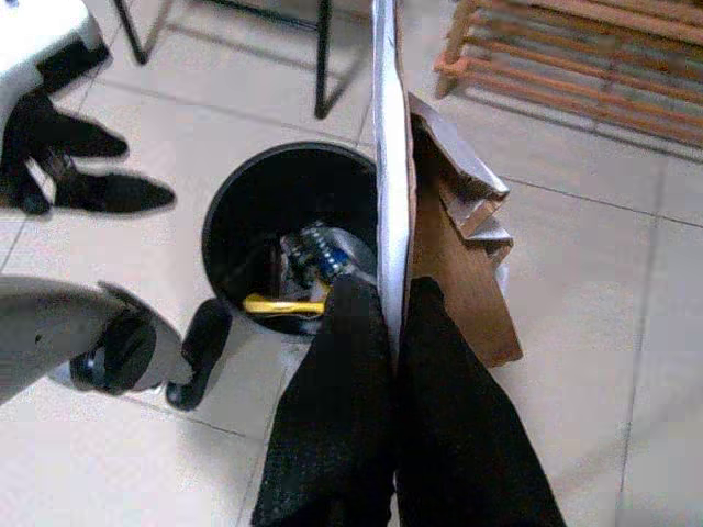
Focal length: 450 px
Q1. What's the 3D distance the spot at pixel (667, 314) to the spot at pixel (188, 80)? (in mm) No need to be exact. Just the number.
A1. 950

Q2. Which has more distance from the camera: the spot at pixel (230, 427) or the spot at pixel (97, 304)?
A2. spot at pixel (230, 427)

Q3. Distance of the spot at pixel (97, 304) relative to the spot at pixel (199, 321)? (in mm) No need to be exact. Just the number.
A3. 334

Q4. Compare the depth of the spot at pixel (442, 361) and the spot at pixel (246, 94); which is closer to the camera?
A4. spot at pixel (442, 361)

Q5. Is it the spot at pixel (199, 321) or the spot at pixel (188, 80) that's closer to the camera?
A5. spot at pixel (199, 321)

Q6. What depth does the camera see the spot at pixel (667, 314) at? (in mm) No need to be exact. Just the number.
A6. 730

